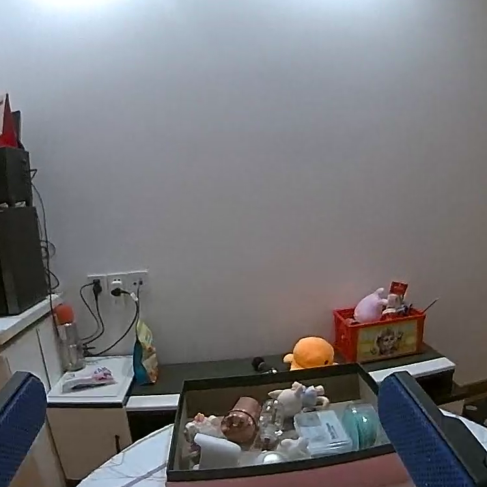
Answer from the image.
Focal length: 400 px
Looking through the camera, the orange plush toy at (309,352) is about 51 inches away.
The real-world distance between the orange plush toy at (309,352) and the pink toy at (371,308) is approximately 12 inches.
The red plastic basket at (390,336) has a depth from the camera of 53 inches.
